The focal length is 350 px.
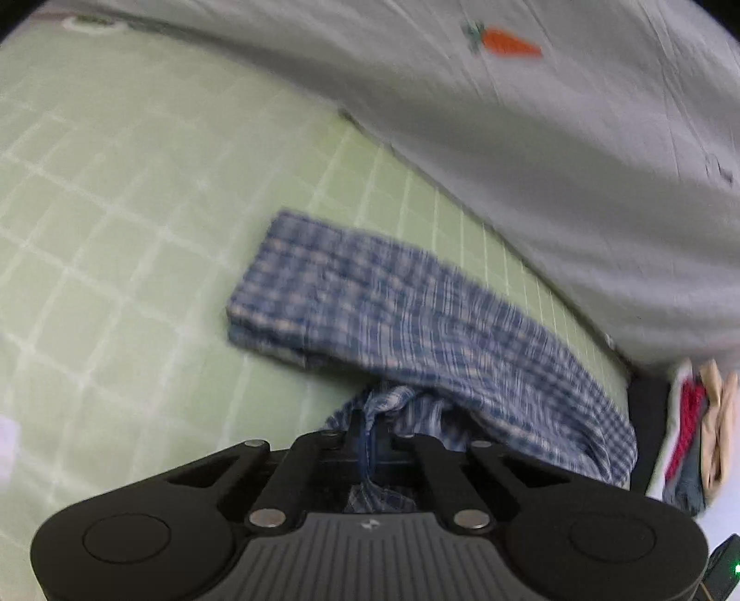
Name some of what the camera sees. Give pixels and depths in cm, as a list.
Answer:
- checked shirt (393, 315): 20.4 cm
- grey carrot-print sheet (555, 139): 27.2 cm
- green grid mat (139, 194): 16.6 cm

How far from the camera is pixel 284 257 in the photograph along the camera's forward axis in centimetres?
19.4

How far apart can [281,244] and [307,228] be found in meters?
0.02

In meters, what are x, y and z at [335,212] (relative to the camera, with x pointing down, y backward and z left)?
(-0.092, -0.252, 0.023)

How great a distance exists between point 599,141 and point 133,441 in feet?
1.43

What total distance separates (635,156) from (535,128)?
11.9cm

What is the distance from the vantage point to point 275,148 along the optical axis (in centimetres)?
23.9

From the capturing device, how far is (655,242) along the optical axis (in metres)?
0.33

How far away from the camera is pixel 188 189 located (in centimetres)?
18.7

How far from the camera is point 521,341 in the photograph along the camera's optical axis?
223 millimetres

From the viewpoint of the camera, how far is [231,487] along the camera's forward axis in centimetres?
7.1

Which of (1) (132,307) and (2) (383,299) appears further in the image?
(2) (383,299)

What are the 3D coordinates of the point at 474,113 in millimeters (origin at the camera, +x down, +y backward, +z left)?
(-211, -274, -102)

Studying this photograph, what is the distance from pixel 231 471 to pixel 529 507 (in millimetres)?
69

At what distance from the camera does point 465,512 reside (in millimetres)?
62

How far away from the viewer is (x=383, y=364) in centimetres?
17.4

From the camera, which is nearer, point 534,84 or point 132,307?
point 132,307

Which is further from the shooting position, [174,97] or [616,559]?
[174,97]
